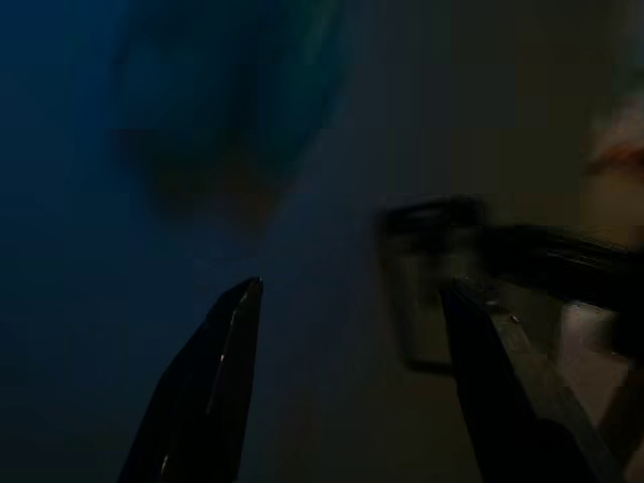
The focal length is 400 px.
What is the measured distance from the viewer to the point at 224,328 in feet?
0.268

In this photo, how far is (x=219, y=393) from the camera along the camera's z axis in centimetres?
7.2

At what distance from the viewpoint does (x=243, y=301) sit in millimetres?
92

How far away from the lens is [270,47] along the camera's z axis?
0.135 meters

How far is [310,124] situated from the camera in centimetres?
14.8

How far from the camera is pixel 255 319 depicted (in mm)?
101
